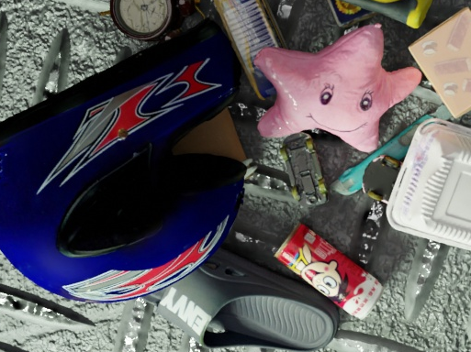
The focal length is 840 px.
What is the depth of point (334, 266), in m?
0.996
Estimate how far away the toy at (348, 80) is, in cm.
92.9
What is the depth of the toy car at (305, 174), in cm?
101.5
